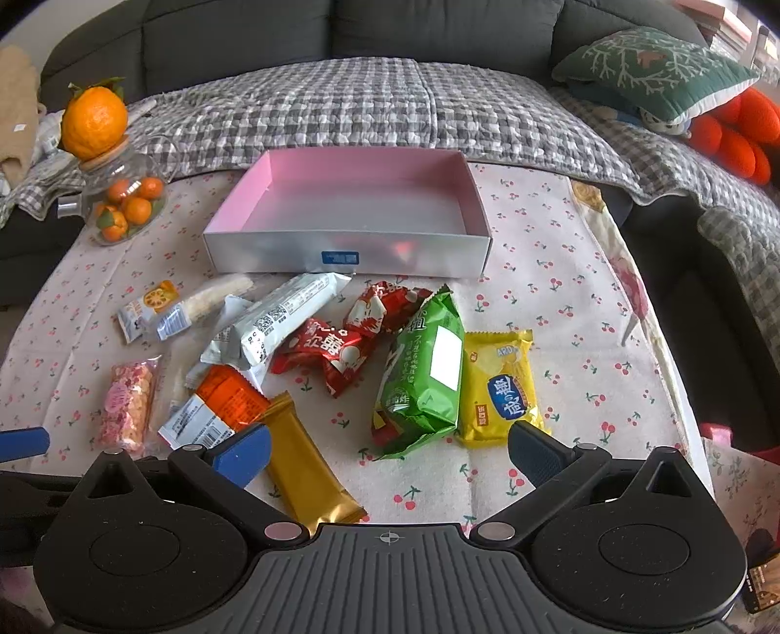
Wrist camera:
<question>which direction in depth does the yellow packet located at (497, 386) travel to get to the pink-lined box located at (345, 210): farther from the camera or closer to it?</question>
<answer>farther</answer>
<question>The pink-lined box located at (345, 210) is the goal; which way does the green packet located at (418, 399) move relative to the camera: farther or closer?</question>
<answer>farther</answer>
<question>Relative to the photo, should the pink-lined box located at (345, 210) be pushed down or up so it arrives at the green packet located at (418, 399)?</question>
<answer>down</answer>
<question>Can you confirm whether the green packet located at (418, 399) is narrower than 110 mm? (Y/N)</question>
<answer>Y</answer>
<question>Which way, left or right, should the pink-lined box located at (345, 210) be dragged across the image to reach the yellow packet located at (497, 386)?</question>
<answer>right</answer>
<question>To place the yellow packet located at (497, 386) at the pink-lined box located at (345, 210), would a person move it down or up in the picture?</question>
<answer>up</answer>
